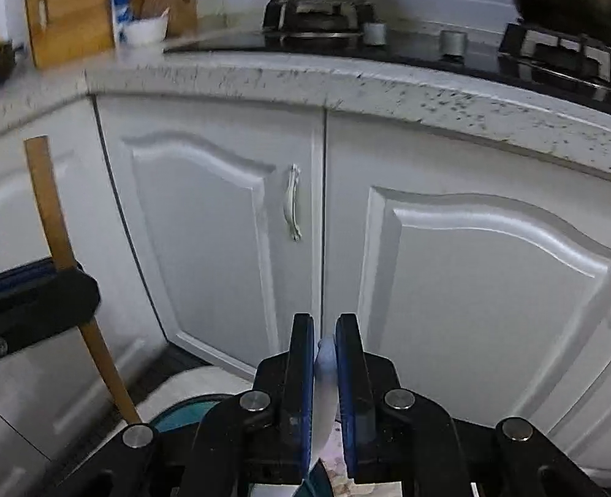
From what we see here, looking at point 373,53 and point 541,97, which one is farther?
point 373,53

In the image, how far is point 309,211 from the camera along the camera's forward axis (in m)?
0.483

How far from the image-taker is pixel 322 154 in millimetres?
431

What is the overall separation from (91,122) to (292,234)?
43.2 centimetres

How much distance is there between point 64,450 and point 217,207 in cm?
72.3

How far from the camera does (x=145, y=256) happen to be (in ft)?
2.524

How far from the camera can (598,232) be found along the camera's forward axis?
31.5 centimetres

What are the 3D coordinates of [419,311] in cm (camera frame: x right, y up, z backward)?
(15.4, -8.7, -49.4)

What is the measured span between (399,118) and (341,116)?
77mm

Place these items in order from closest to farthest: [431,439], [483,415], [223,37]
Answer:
[431,439], [483,415], [223,37]

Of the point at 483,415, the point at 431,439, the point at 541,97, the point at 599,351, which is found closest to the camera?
the point at 431,439

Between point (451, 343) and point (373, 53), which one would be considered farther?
point (451, 343)

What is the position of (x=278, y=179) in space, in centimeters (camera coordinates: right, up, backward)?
(-3.5, 8.8, -47.7)

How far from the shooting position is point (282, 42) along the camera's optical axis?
1.671 feet

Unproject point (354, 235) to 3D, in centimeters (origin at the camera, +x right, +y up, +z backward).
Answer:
(6.2, 1.6, -47.5)

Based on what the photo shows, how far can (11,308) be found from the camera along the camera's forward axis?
86 millimetres

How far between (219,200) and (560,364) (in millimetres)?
555

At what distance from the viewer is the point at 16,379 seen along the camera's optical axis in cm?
54.7

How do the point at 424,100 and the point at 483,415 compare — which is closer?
the point at 424,100

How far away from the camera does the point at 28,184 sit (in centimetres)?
50.4

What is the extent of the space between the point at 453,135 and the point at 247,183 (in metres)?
0.279

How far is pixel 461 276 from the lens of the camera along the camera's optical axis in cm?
43.1

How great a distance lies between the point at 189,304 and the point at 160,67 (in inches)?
19.88
